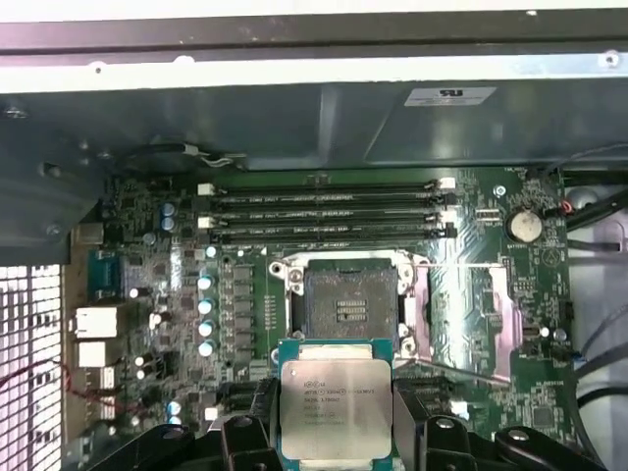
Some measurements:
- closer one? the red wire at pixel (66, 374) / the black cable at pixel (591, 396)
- the red wire
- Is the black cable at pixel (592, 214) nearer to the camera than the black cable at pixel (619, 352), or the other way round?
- the black cable at pixel (619, 352)
